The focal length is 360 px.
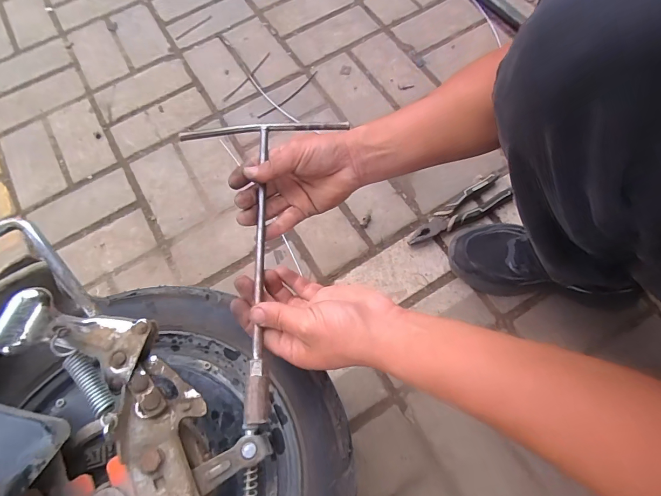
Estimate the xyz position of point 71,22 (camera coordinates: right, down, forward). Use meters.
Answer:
(-0.578, -0.503, 0.808)

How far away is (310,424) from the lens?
1.116 feet

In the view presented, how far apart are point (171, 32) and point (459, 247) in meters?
0.741

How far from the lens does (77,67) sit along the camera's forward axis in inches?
29.81

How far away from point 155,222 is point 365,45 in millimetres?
545

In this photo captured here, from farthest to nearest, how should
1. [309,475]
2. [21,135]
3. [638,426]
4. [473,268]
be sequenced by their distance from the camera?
[21,135] > [473,268] > [309,475] > [638,426]

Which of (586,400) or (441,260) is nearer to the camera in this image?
(586,400)

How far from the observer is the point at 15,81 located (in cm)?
75.1

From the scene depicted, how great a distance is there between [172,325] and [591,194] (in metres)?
0.364

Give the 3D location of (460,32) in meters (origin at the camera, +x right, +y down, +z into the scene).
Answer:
(0.271, -0.449, 0.752)

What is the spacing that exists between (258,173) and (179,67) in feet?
1.838

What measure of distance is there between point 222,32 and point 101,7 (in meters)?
0.305

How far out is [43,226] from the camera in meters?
0.621

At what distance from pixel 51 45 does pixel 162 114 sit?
0.336 meters

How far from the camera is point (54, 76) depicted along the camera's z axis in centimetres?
74.9

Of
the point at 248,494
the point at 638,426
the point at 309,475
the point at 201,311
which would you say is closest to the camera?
the point at 638,426

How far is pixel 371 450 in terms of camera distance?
1.613 feet

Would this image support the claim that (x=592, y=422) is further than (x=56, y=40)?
No

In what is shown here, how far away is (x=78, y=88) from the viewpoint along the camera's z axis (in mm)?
739

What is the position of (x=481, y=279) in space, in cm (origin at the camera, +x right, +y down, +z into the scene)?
(22.5, 4.7, 53.7)

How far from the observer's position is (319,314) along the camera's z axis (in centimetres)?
28.8

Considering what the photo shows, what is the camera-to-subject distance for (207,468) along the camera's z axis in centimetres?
27.3

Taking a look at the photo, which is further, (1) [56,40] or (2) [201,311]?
(1) [56,40]
